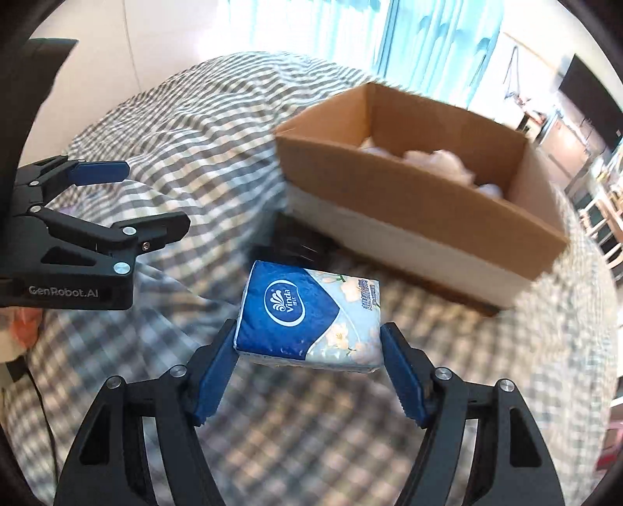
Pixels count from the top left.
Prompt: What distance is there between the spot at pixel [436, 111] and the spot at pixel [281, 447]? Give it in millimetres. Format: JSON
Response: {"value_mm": 356}

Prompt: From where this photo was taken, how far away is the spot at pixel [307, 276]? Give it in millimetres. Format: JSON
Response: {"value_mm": 125}

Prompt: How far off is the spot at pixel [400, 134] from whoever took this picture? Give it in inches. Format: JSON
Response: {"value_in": 10.4}

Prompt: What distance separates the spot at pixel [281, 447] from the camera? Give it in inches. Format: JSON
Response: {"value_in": 4.9}

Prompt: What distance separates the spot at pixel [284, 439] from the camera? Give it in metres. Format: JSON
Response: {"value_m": 0.127}

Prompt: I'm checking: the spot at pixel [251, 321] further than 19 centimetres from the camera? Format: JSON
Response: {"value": false}

